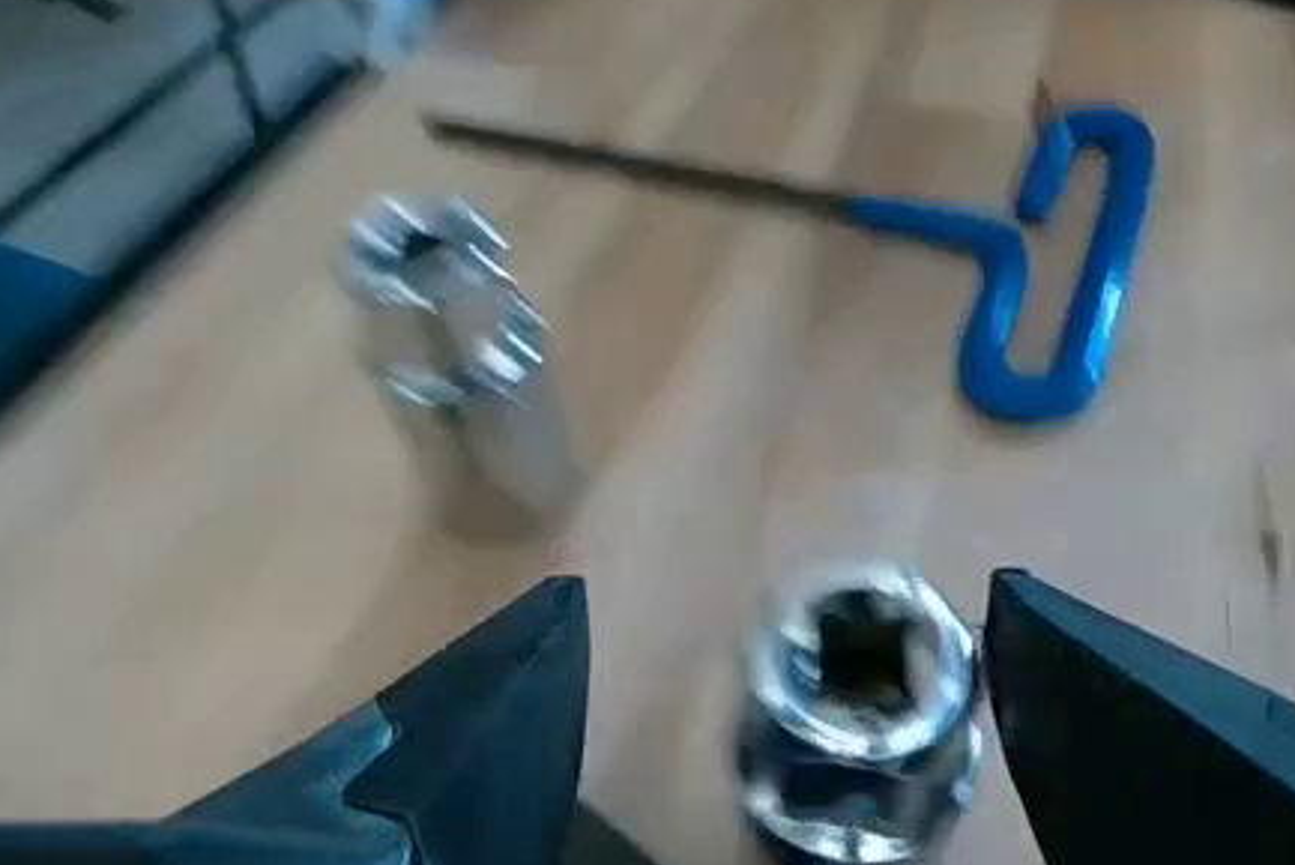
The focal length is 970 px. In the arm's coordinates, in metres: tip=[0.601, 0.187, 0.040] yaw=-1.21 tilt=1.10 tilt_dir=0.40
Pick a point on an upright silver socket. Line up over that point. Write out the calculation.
Upright silver socket: pixel (850, 692)
Going straight down, the gripper lands at: (800, 635)
Offset right in the picture ≈ 0.006 m
Offset up in the picture ≈ -0.004 m
Picture right, in the arm's axes = (cos(yaw), sin(yaw)) = (cos(-1.21), sin(-1.21)) = (0.353, -0.936)
Picture up, in the arm's axes = (-sin(yaw), cos(yaw)) = (0.936, 0.353)
Move = offset right × picture right + offset up × picture up = 0.006 × (0.353, -0.936) + (-0.004) × (0.936, 0.353) = (-0.002, -0.007) m
New position = tip + move = (0.601, 0.187) + (-0.002, -0.007) = (0.599, 0.180) m
Distance to move = √((-0.002)² + (-0.007)²) = 0.007 m
Lined up before moving (within 0.02 m)? 0.007 < 0.02, so yes
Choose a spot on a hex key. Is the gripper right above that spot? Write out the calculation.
Hex key: pixel (1060, 300)
Going straight down, the gripper lands at: (800, 635)
Offset right in the picture ≈ 0.061 m
Offset up in the picture ≈ 0.100 m
Picture right, in the arm's axes = (cos(yaw), sin(yaw)) = (cos(-1.21), sin(-1.21)) = (0.353, -0.936)
Picture up, in the arm's axes = (-sin(yaw), cos(yaw)) = (0.936, 0.353)
Move = offset right × picture right + offset up × picture up = 0.061 × (0.353, -0.936) + 0.100 × (0.936, 0.353) = (0.115, -0.022) m
New position = tip + move = (0.601, 0.187) + (0.115, -0.022) = (0.716, 0.165) m
Distance to move = √(0.115² + (-0.022)²) = 0.117 m
Lined up (within 0.02 m)? 0.117 ≥ 0.02, so no
